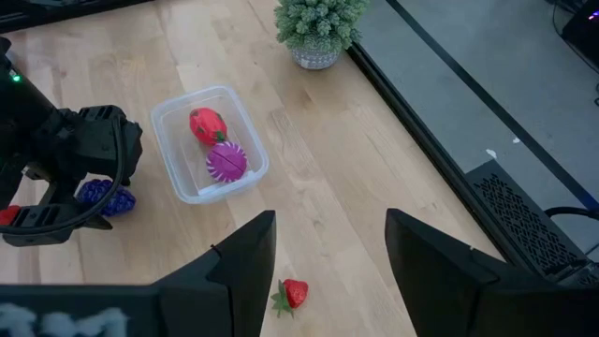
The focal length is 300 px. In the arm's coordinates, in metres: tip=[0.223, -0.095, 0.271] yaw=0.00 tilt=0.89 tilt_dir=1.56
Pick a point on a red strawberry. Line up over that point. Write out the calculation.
Red strawberry: pixel (296, 286)
Spot straight below the gripper: (306, 310)
Gap right in the picture ≈ -0.013 m
Gap up in the picture ≈ 0.022 m
Picture right, in the arm's axes = (cos(yaw), sin(yaw)) = (cos(0.00), sin(0.00)) = (1.000, 0.000)
Picture up, in the arm's axes = (-sin(yaw), cos(yaw)) = (0.000, 1.000)
Move = gap right × picture right + gap up × picture up = -0.013 × (1.000, 0.000) + 0.022 × (0.000, 1.000) = (-0.013, 0.022) m
Target = tip + move = (0.223, -0.095) + (-0.013, 0.022) = (0.210, -0.073) m
Distance to move = √((-0.013)² + 0.022²) = 0.026 m
Lined up to begin with (within 0.02 m)? 0.026 ≥ 0.02, so no
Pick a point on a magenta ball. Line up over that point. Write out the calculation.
Magenta ball: pixel (226, 159)
Spot straight below the gripper: (306, 310)
Gap right in the picture ≈ -0.106 m
Gap up in the picture ≈ 0.172 m
Picture right, in the arm's axes = (cos(yaw), sin(yaw)) = (cos(0.00), sin(0.00)) = (1.000, 0.000)
Picture up, in the arm's axes = (-sin(yaw), cos(yaw)) = (0.000, 1.000)
Move = gap right × picture right + gap up × picture up = -0.106 × (1.000, 0.000) + 0.172 × (0.000, 1.000) = (-0.106, 0.172) m
Target = tip + move = (0.223, -0.095) + (-0.106, 0.172) = (0.117, 0.077) m
Distance to move = √((-0.106)² + 0.172²) = 0.202 m
Lined up to begin with (within 0.02 m)? 0.202 ≥ 0.02, so no
